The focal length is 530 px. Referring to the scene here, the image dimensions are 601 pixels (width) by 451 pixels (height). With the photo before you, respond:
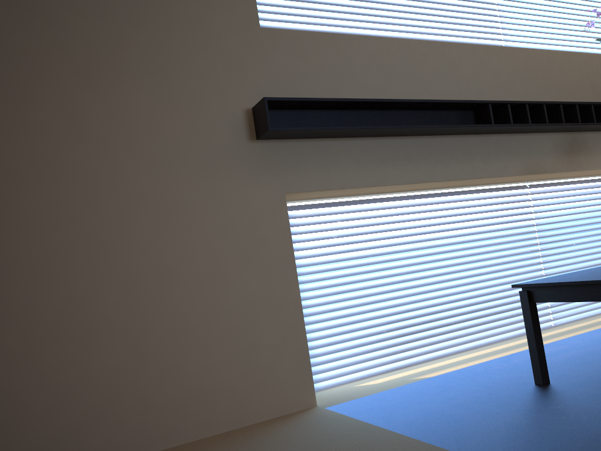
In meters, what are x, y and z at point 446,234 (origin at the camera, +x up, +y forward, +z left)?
(-0.08, 4.59, -1.25)

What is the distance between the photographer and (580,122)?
15.4ft

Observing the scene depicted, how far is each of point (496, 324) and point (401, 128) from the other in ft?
6.77

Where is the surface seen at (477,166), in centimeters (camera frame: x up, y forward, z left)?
(48, 435, -143)

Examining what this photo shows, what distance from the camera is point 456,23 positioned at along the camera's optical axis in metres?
4.95

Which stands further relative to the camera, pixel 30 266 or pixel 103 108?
pixel 103 108

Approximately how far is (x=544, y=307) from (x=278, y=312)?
289cm

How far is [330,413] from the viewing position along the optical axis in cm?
320

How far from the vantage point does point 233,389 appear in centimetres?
320

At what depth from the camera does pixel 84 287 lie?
2913 millimetres

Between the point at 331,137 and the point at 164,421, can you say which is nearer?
the point at 164,421

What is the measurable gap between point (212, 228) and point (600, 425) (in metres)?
2.27

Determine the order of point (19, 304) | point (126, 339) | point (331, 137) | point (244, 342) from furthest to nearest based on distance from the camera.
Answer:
point (331, 137)
point (244, 342)
point (126, 339)
point (19, 304)

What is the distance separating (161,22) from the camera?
333 centimetres

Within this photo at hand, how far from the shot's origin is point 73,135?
9.85 feet

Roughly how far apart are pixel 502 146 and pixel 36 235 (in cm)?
359

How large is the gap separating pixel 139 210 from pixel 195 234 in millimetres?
352

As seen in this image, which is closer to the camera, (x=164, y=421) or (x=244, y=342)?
(x=164, y=421)

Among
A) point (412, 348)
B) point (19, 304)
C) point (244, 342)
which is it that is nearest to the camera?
point (19, 304)

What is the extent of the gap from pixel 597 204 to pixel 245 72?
4.02 meters

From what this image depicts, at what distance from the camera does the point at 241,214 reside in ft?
11.1

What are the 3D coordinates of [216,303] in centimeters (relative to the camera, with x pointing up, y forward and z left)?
(-47, 323, 51)

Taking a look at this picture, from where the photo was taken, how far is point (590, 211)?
5.44m
